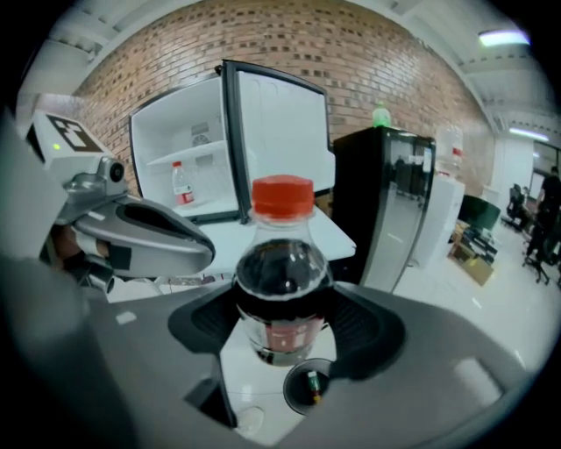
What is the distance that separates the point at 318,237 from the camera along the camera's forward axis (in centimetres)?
30.5

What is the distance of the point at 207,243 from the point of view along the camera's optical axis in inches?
3.77

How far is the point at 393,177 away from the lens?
15.43 inches

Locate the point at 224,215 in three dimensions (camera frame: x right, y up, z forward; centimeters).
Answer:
(-18.9, 1.5, 41.1)

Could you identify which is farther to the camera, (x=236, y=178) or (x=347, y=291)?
(x=236, y=178)

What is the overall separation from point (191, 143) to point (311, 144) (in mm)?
525

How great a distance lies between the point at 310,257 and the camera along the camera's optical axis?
0.232 ft

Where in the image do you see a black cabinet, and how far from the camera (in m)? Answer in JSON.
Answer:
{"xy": [386, 194], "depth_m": 0.415}

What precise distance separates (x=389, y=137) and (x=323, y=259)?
535 mm

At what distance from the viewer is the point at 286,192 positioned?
2.30 inches

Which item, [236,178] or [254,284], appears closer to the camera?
[254,284]

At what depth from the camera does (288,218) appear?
6.3cm

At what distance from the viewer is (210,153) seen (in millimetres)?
505

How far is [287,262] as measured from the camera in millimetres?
65

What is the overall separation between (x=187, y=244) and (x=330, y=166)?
51.2 cm

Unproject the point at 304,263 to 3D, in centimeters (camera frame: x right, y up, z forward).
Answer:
(1.2, -2.3, 6.7)

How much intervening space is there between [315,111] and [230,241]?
1.720ft

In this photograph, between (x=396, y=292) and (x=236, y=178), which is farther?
(x=396, y=292)

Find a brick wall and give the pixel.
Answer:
(289, 45)

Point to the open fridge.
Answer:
(167, 132)

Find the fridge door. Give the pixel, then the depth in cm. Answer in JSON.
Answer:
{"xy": [280, 141], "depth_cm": 37.2}
